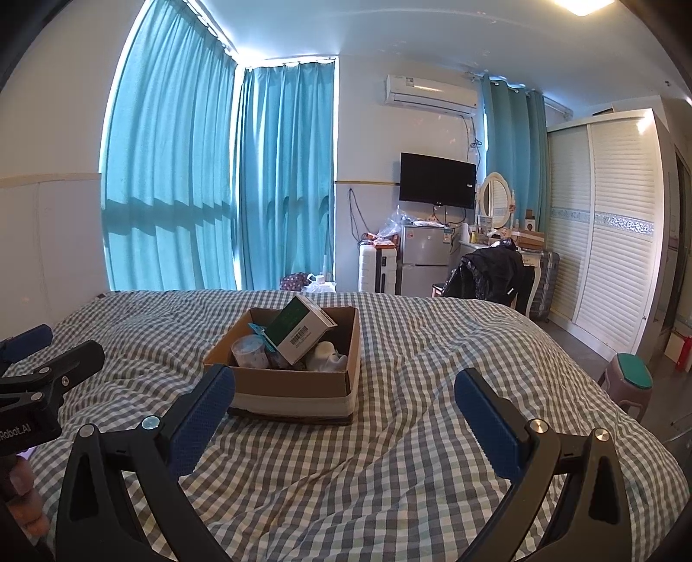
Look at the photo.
What's the camera depth reading for the black jacket seen at (493,275), in metres?
Answer: 1.23 metres
Range to point (250,130), in metres?
Answer: 2.06 metres
How far away does the small fridge seen at (422,266) sit from the point where this was shot, in metres?
Answer: 2.03 metres
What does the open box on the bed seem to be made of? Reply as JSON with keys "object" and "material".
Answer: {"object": "open box", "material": "cardboard"}
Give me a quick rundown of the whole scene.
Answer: It's a bedroom seen from over a bed with a checked cover, with an open box of assorted items on it and dark gripper jaws in the foreground. Behind the bed are drawn teal curtains, a wall-mounted TV, an air conditioner and a small fridge. A vanity with a mirror and a white louvred wardrobe are on the right.
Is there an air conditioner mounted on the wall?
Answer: Yes, there's a white one high up on the back wall.
Which is closer to where the photo was taken from, the brown cardboard box seen at (299,387) or the grey checked cover seen at (411,454)?
Answer: the grey checked cover
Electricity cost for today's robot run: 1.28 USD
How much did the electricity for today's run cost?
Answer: It cost 1.28 USD.
